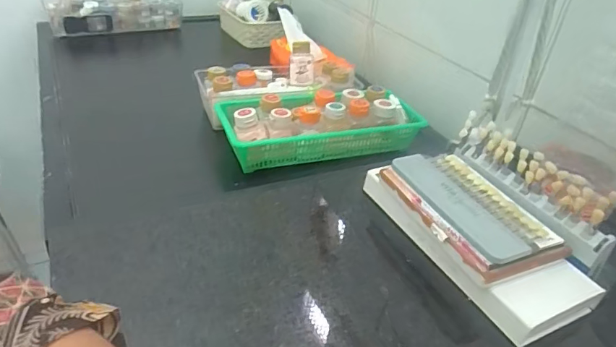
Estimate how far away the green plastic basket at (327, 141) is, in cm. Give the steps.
Edge pixels: (228, 143), (421, 115)
True span ≈ 29.6 cm
Span in pixels = √((421 − 228)² + (143 − 115)²) = 195 px
Focal length ≈ 450 px
Distance from the camera = focal length × true span ÷ span in pixels = 450 × 29.6 ÷ 195 = 68.3 cm
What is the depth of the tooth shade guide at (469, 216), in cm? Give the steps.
Edge pixels: (399, 157), (528, 258)
True span ≈ 15.1 cm
Span in pixels = √((528 − 399)² + (258 − 157)²) = 164 px
Distance from the camera = focal length × true span ÷ span in pixels = 450 × 15.1 ÷ 164 = 41.4 cm
